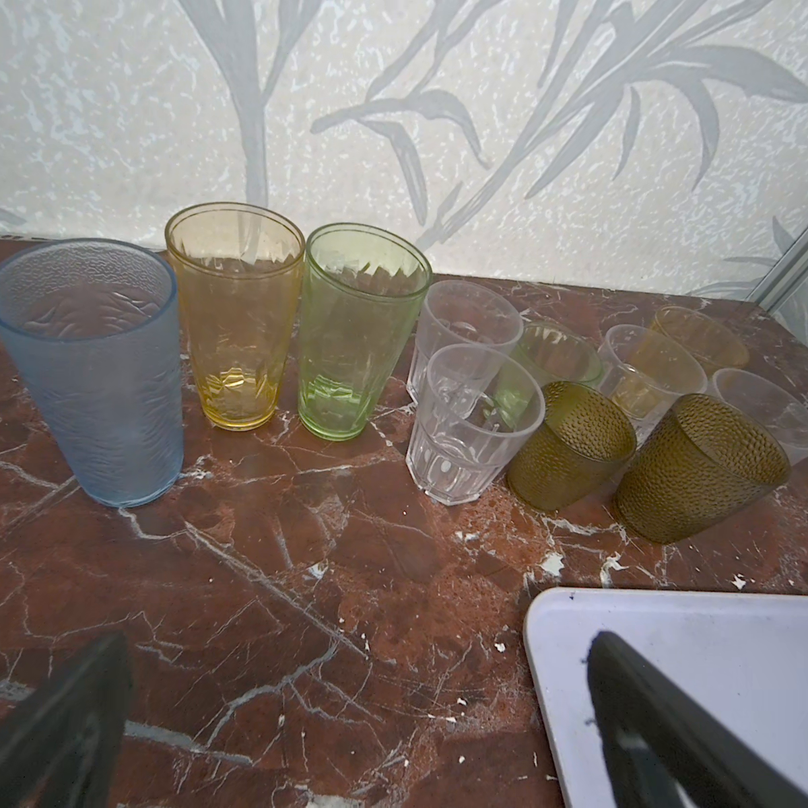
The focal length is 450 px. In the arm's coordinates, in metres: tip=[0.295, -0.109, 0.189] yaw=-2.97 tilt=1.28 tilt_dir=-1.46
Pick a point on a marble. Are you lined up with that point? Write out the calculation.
Marble: pixel (318, 604)
Where the gripper would land if it went straight down: (283, 807)
Gap right in the image ≈ 0.011 m
Gap up in the image ≈ 0.091 m
Image right, in the arm's axes = (cos(yaw), sin(yaw)) = (cos(-2.97), sin(-2.97)) = (-0.985, -0.171)
Image up, in the arm's axes = (-sin(yaw), cos(yaw)) = (0.171, -0.985)
Move = gap right · image right + gap up · image up = 0.011 · (-0.985, -0.171) + 0.091 · (0.171, -0.985) = (0.005, -0.092) m
Goal = tip + move = (0.295, -0.109) + (0.005, -0.092) = (0.300, -0.201) m
Distance to move = √(0.005² + (-0.092)²) = 0.092 m
Lined up (within 0.02 m)? 0.092 ≥ 0.02, so no
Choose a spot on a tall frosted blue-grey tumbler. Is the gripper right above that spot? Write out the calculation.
Tall frosted blue-grey tumbler: pixel (80, 298)
Where the gripper would land if it went straight down: (283, 807)
Gap right in the image ≈ -0.148 m
Gap up in the image ≈ 0.193 m
Image right, in the arm's axes = (cos(yaw), sin(yaw)) = (cos(-2.97), sin(-2.97)) = (-0.985, -0.171)
Image up, in the arm's axes = (-sin(yaw), cos(yaw)) = (0.171, -0.985)
Move = gap right · image right + gap up · image up = -0.148 · (-0.985, -0.171) + 0.193 · (0.171, -0.985) = (0.179, -0.165) m
Goal = tip + move = (0.295, -0.109) + (0.179, -0.165) = (0.474, -0.274) m
Distance to move = √(0.179² + (-0.165)²) = 0.243 m
Lined up (within 0.02 m)? 0.243 ≥ 0.02, so no
